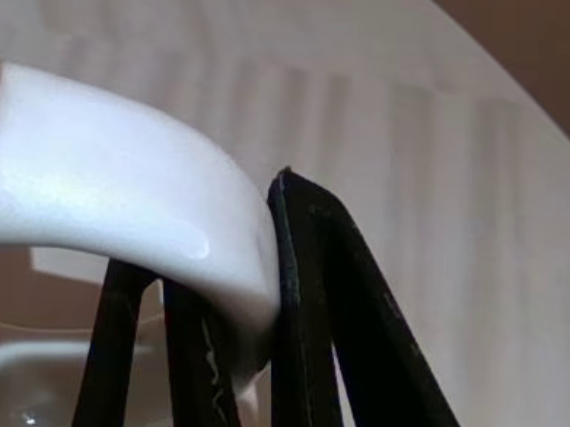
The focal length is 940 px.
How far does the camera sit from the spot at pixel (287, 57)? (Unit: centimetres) 22.8 centimetres
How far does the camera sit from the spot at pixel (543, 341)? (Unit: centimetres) 20.3 centimetres
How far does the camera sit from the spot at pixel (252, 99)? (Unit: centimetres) 21.7 centimetres
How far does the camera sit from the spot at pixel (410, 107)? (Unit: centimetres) 23.2 centimetres
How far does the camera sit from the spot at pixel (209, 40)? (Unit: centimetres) 22.3 centimetres
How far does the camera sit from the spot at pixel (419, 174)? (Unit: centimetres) 22.0 centimetres
